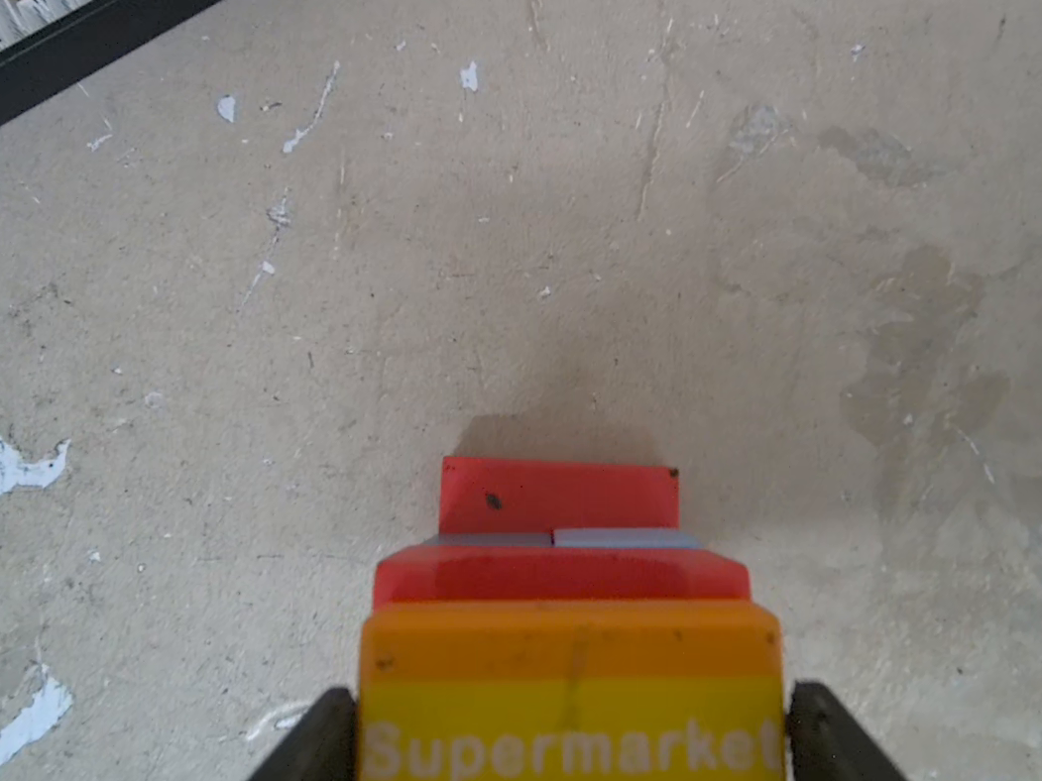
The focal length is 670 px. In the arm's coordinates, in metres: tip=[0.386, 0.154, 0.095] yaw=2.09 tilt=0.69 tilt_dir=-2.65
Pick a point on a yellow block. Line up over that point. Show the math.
Yellow block: pixel (563, 727)
Where the gripper would land: (562, 726)
Gap right in the picture ≈ 0.000 m
Gap up in the picture ≈ 0.002 m
Picture right, in the arm's axes = (cos(yaw), sin(yaw)) = (cos(2.09), sin(2.09)) = (-0.496, 0.868)
Picture up, in the arm's axes = (-sin(yaw), cos(yaw)) = (-0.868, -0.496)
Move = gap right × picture right + gap up × picture up = 0.000 × (-0.496, 0.868) + 0.002 × (-0.868, -0.496) = (-0.002, -0.001) m
New position = tip + move = (0.386, 0.154) + (-0.002, -0.001) = (0.384, 0.153) m
Distance to move = √((-0.002)² + (-0.001)²) = 0.002 m
Lined up already (within 0.02 m)? 0.002 < 0.02, so yes
